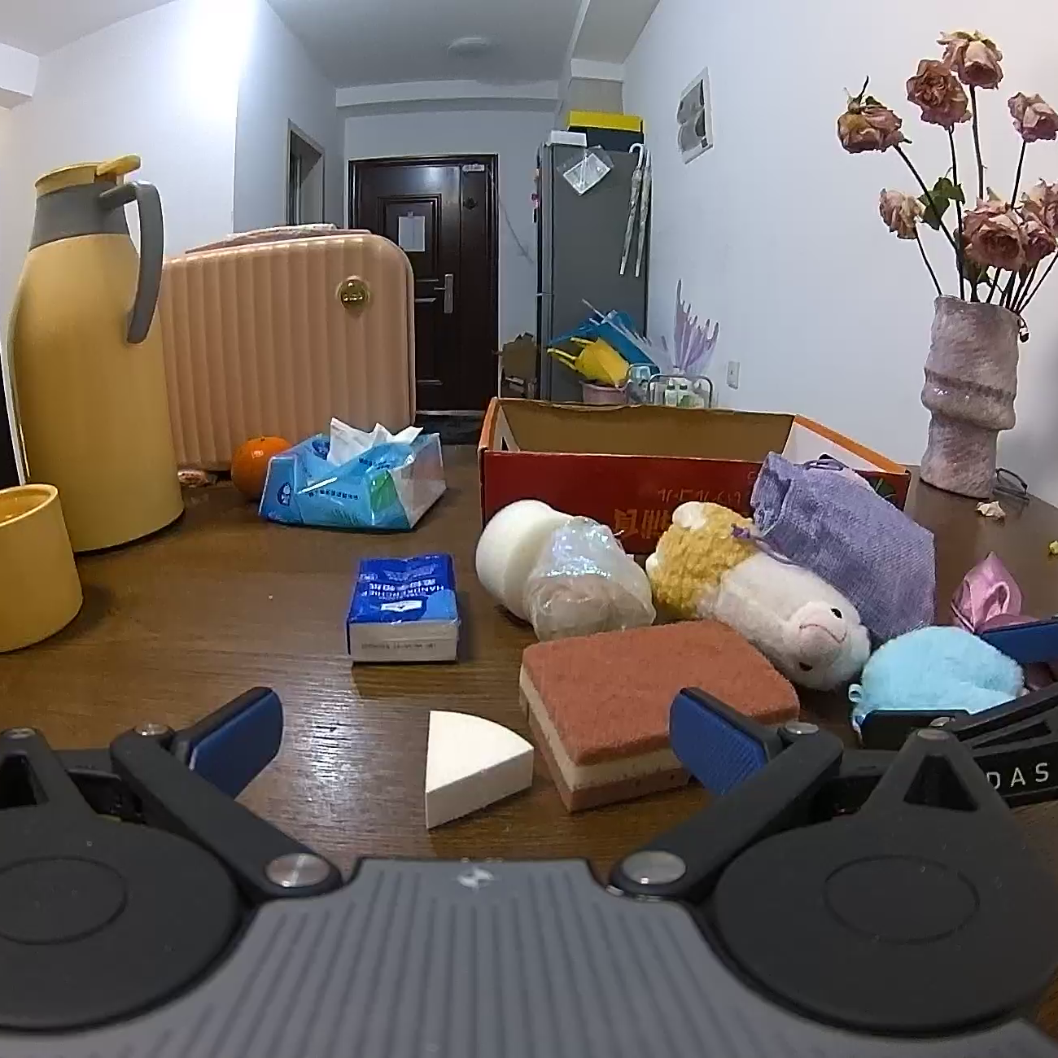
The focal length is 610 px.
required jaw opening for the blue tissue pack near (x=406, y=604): 52 mm.
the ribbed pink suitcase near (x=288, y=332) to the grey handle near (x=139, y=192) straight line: 214 mm.
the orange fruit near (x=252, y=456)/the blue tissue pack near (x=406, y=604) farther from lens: The orange fruit.
